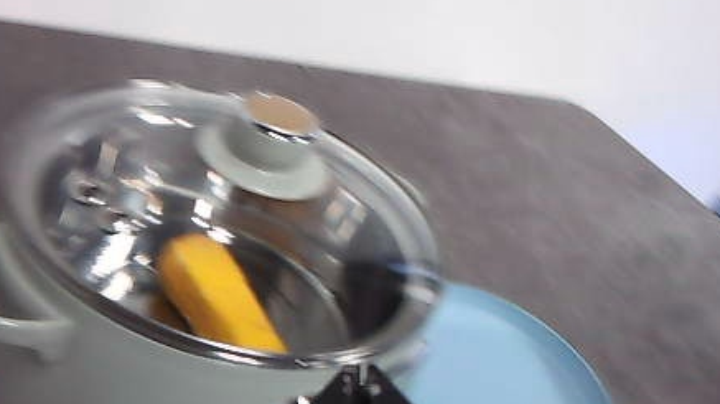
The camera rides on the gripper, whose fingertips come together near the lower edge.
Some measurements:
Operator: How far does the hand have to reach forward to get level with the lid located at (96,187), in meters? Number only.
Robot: 0.282
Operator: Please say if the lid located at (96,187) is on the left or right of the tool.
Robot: left
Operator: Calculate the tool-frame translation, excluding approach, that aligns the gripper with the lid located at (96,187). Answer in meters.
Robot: left 0.145 / down 0.046
